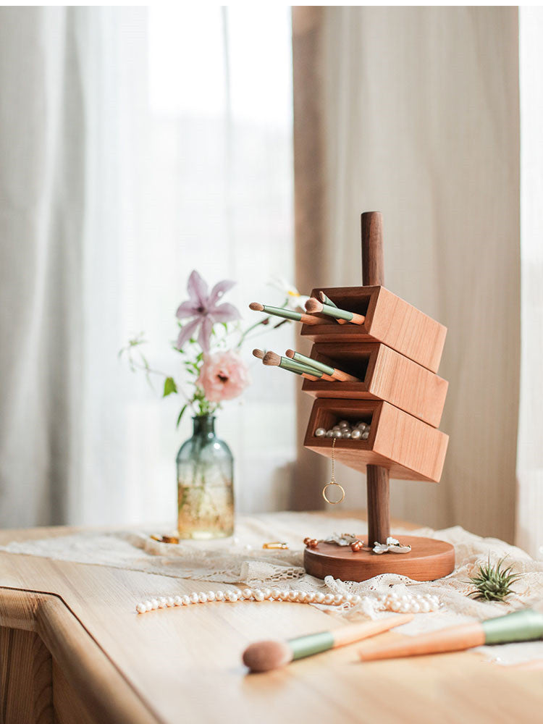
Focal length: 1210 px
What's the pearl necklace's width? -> About 0.8 cm
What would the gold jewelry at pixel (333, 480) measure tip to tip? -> About 6.5 cm
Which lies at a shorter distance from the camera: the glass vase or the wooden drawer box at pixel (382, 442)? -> The wooden drawer box
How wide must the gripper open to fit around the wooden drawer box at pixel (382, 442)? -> About 6.6 cm
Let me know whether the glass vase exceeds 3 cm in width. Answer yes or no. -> Yes
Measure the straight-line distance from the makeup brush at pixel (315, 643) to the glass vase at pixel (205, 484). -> About 48.7 cm
